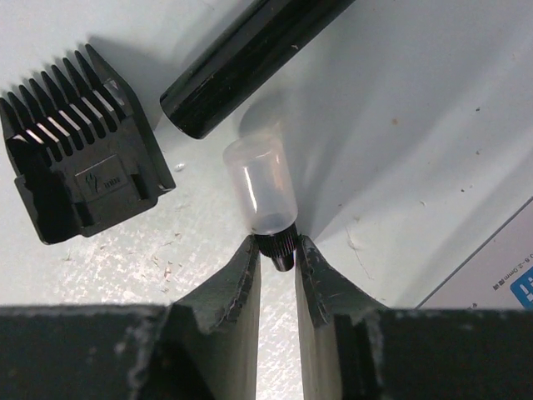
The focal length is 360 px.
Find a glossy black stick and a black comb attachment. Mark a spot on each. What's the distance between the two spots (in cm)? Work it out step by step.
Glossy black stick: pixel (250, 57), depth ~ 10.1 cm
Black comb attachment: pixel (82, 142), depth ~ 11.8 cm
Gap across the image ~ 6.1 cm
Depth gap = 11.8 - 10.1 = 1.7 cm
Total distance = sqrt(gap across the image**2 + depth gap**2) = sqrt(6.1**2 + 1.7**2) = 6.3 cm
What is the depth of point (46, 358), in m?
0.031
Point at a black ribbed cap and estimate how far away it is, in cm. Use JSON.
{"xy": [281, 247], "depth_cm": 12.9}
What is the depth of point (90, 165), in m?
0.119
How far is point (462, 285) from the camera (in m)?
0.151
